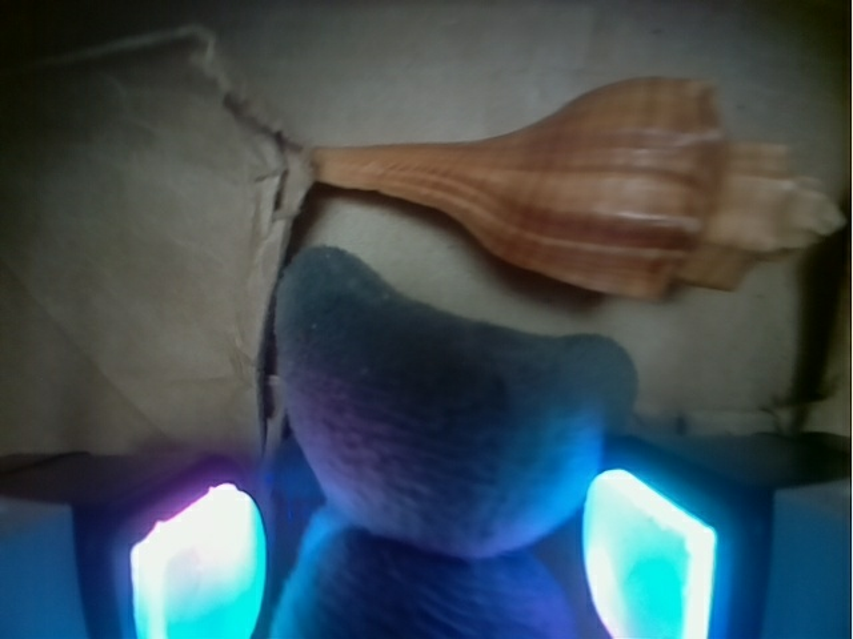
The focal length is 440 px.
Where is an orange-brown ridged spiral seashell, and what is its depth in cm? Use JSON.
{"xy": [587, 185], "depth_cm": 5.3}
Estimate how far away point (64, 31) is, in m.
0.07
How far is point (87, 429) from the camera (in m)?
0.08
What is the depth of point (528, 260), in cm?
6.1
